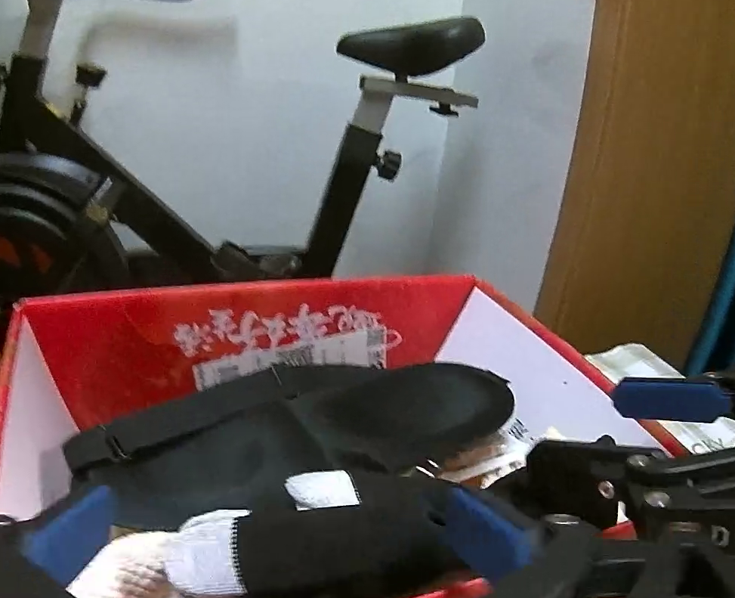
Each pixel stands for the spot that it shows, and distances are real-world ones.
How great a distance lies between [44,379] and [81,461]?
0.092 m

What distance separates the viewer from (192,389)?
0.337 metres

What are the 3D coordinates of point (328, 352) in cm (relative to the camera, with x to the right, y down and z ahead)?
(-2.6, 3.5, 37.0)

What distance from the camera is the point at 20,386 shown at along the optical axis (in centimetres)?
22.7

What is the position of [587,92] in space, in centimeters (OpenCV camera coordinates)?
(30.2, -27.8, 68.8)

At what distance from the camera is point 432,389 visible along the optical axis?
0.303 m

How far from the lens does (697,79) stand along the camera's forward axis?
63.8 centimetres

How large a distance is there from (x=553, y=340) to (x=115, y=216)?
80.8cm

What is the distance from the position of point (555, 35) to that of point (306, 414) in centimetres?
80.3

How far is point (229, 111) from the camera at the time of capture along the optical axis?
112.6 cm

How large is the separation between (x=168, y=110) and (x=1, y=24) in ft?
1.324

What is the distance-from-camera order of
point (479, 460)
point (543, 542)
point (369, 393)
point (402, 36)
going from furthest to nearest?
1. point (402, 36)
2. point (369, 393)
3. point (479, 460)
4. point (543, 542)

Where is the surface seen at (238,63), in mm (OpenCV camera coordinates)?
(-252, -496, 1091)

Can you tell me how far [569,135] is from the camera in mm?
807

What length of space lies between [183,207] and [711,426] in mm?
1071

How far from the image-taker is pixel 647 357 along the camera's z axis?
62.5 cm

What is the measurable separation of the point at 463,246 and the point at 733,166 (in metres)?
0.594

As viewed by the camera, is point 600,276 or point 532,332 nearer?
point 532,332

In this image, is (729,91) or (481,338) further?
(729,91)

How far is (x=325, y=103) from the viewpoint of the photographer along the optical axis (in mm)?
1167

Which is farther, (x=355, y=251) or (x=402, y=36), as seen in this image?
(x=355, y=251)

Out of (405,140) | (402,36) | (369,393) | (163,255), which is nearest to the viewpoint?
(369,393)

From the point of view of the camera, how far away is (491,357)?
0.370m
